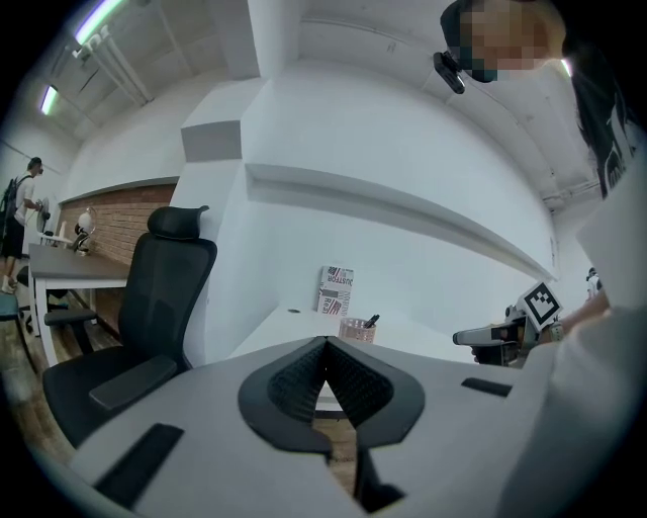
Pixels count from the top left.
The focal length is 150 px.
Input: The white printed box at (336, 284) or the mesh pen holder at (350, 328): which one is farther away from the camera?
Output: The white printed box
